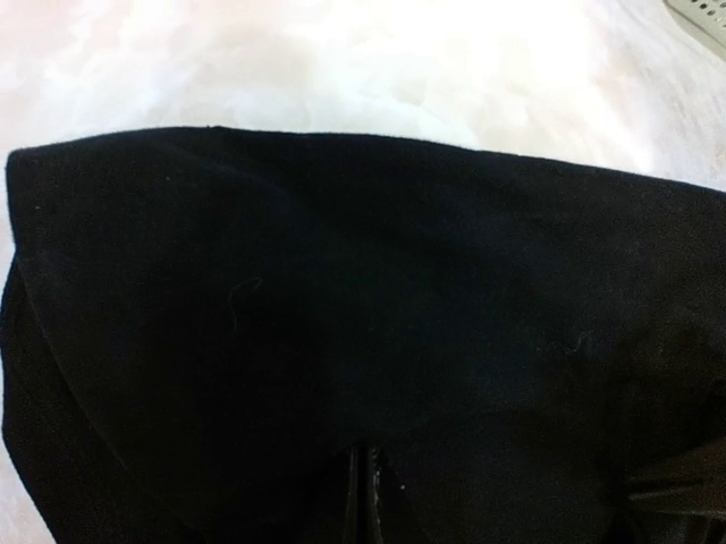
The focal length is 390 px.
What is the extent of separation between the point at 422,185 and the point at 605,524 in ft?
0.453

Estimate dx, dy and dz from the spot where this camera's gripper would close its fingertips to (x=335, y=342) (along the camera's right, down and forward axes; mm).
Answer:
(-7, -33, 2)

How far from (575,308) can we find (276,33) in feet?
0.445

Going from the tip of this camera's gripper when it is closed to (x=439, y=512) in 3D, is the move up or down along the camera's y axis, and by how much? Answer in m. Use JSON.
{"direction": "down", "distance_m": 0.018}

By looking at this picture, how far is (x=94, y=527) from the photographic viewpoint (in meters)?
0.076

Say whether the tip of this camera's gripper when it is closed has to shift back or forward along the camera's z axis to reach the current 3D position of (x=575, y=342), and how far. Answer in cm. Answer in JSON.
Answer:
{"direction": "forward", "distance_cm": 1.8}

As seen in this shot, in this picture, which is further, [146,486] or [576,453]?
[576,453]

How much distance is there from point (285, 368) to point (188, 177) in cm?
5.6

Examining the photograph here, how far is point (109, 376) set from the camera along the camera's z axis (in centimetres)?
8.2

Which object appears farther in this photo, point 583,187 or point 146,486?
point 583,187

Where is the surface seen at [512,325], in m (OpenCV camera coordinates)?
(0.045, 0.018, 0.106)

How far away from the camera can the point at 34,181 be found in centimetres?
8.4

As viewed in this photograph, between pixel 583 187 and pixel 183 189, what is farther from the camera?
pixel 583 187

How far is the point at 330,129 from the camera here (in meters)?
0.111

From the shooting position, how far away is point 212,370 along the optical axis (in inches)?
3.46

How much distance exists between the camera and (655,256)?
0.125 metres

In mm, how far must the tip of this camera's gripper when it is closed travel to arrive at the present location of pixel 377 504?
27

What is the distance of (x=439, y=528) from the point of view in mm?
93

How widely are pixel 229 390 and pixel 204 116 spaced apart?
78 mm

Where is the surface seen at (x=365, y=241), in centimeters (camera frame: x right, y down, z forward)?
(0.1, -0.6, 10.1)

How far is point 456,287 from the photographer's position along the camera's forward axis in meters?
0.104

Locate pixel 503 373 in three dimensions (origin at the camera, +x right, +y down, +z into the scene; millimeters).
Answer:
(41, 31, 103)

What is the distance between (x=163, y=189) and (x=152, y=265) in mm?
20

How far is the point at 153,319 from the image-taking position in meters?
0.087

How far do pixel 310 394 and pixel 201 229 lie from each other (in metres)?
0.050
